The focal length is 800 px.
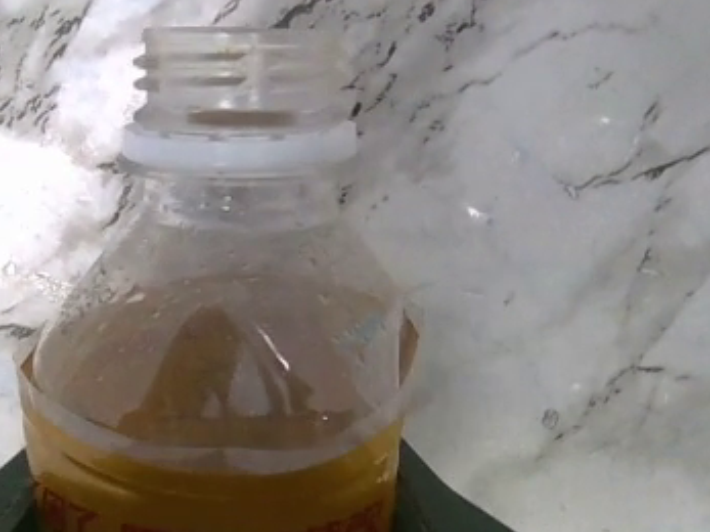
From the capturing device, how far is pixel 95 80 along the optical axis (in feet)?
0.461

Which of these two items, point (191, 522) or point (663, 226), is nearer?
point (191, 522)

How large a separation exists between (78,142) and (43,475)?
0.223 ft

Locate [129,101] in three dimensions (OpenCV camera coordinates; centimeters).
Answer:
(-4.0, -2.9, 14.2)

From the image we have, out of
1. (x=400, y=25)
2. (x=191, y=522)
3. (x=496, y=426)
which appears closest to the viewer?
(x=191, y=522)

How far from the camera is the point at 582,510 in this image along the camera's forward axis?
170mm

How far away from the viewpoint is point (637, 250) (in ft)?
0.506

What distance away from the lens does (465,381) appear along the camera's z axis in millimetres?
160

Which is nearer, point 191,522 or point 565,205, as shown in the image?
point 191,522

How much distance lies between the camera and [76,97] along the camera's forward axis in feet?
0.462

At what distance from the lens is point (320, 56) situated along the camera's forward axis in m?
0.135

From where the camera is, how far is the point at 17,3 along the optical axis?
13.6cm

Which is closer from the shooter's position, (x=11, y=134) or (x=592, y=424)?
(x=11, y=134)

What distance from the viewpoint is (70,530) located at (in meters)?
0.095

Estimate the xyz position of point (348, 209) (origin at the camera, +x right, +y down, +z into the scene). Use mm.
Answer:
(-1, -10, 149)

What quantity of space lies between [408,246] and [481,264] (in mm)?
14

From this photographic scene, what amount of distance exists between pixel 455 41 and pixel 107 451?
0.091m

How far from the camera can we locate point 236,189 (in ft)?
0.369

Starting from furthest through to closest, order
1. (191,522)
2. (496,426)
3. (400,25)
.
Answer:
(496,426) → (400,25) → (191,522)

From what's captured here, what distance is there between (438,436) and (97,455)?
0.087m

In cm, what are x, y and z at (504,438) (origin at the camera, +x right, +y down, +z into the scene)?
(3.0, 3.5, 16.4)

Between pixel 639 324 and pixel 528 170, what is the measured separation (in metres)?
0.038

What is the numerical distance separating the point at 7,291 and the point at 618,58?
11.9cm
